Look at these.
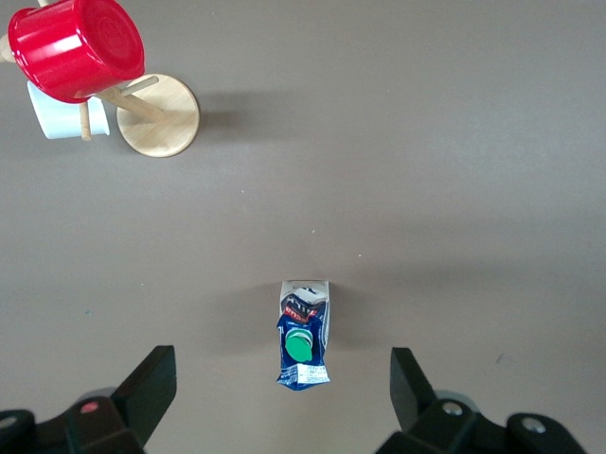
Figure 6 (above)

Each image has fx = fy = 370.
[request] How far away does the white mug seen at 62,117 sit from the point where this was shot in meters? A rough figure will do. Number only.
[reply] 0.40
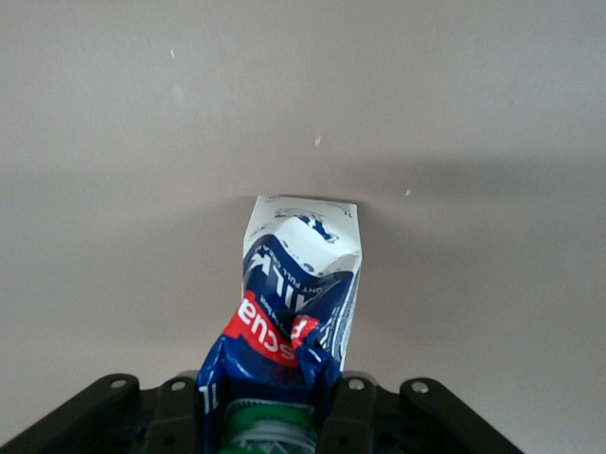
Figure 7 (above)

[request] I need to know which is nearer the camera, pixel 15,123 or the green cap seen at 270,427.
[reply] green cap seen at 270,427
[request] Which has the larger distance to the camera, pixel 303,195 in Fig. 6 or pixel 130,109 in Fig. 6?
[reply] pixel 303,195 in Fig. 6
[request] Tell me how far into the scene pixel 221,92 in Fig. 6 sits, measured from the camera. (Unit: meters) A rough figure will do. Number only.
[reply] 0.57
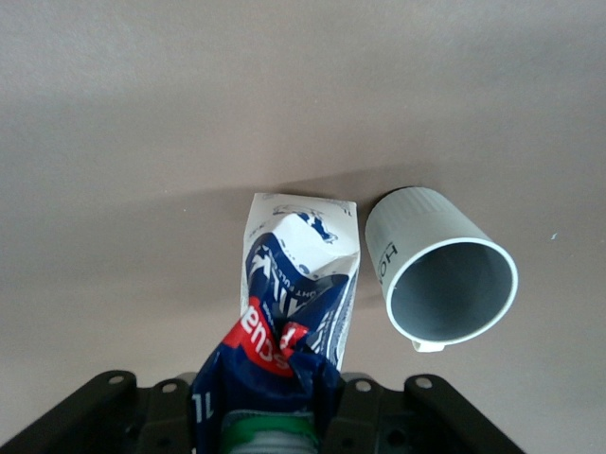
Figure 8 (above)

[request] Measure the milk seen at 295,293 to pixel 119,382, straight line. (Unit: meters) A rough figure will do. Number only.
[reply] 0.06
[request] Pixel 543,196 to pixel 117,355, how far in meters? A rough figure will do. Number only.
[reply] 0.42
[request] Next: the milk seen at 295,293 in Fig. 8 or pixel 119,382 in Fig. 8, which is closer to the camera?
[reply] pixel 119,382 in Fig. 8
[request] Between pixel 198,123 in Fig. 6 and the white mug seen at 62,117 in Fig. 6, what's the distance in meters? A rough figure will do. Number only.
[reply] 0.20
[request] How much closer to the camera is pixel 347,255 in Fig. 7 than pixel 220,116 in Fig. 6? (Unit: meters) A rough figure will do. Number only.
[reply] 0.40
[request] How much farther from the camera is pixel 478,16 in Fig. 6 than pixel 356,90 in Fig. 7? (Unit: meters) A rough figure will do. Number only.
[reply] 0.27
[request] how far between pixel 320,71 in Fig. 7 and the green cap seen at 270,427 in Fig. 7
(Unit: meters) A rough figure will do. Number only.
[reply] 0.25
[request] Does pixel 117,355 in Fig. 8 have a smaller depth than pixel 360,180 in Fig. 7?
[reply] No
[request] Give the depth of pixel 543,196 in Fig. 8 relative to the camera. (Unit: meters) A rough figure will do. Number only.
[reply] 0.30
